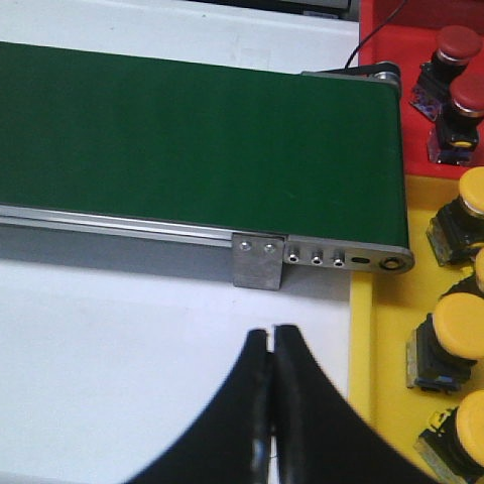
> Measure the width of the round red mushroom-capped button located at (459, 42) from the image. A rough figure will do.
~4 cm
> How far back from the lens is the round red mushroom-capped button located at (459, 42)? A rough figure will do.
~41 cm
